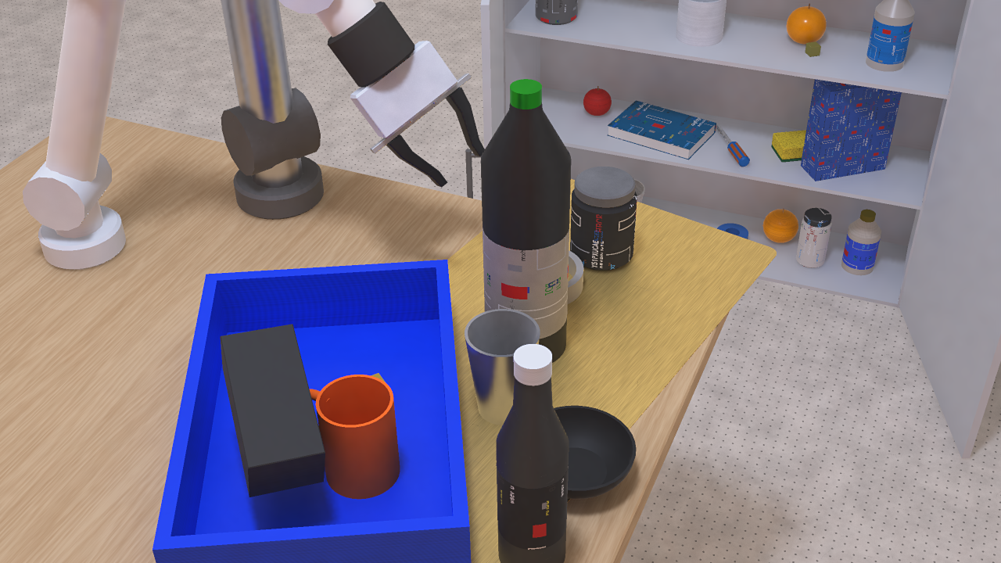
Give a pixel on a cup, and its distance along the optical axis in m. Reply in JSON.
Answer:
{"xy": [493, 368], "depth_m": 1.123}

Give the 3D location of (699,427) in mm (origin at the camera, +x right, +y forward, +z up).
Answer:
(365, 2154, -267)

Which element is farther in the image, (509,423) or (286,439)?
(286,439)

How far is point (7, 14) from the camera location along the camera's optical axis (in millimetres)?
3651

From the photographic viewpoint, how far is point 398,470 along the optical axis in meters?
1.117

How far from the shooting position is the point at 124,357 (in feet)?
4.171

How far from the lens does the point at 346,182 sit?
154.9cm

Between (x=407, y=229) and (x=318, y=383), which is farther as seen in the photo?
(x=407, y=229)

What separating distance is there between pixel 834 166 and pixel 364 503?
1.543 m

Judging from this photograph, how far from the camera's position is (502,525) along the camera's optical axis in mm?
1003

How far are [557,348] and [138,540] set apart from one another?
1.507 ft

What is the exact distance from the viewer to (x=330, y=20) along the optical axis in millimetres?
1207

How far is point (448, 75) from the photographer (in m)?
1.255

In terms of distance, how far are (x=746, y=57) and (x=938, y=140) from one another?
0.388 m

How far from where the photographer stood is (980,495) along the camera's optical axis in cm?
201.2

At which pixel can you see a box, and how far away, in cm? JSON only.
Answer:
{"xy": [272, 410], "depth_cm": 102.8}

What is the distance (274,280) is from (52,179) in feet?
0.976

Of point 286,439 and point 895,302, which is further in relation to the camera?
point 895,302

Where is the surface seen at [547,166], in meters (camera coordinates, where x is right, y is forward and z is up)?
(0.044, 1.108, 0.108)
